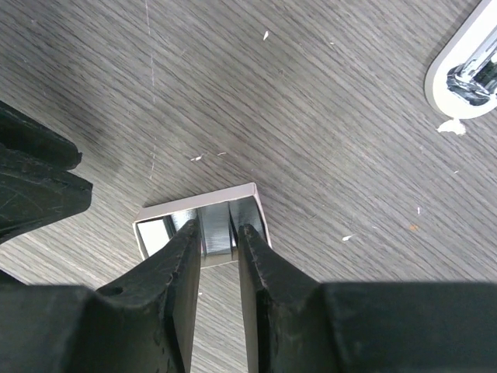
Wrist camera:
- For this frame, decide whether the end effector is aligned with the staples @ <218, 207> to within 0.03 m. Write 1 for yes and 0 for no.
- 1
